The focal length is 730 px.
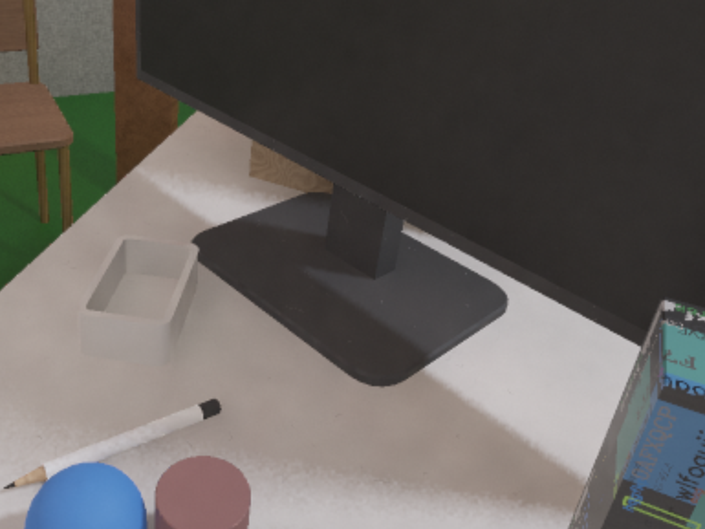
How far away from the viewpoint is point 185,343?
1.657ft

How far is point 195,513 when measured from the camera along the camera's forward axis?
1.115 ft

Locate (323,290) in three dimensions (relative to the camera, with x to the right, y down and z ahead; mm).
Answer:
(-24, 18, 565)

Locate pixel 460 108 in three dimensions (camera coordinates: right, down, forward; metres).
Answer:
(0.067, -0.099, 0.467)

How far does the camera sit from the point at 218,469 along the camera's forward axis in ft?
1.190

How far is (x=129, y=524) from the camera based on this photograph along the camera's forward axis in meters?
0.332

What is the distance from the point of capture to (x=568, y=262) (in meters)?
0.456

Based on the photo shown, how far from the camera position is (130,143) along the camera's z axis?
2233 millimetres

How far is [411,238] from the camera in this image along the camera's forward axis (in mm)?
648

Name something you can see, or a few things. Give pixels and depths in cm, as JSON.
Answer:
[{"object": "pen", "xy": [121, 442], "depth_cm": 41.4}, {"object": "ball", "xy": [85, 528], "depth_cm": 31.9}]

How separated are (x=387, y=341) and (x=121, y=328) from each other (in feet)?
0.601

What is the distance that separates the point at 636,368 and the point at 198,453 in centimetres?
23.8

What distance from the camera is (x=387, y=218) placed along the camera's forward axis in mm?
558
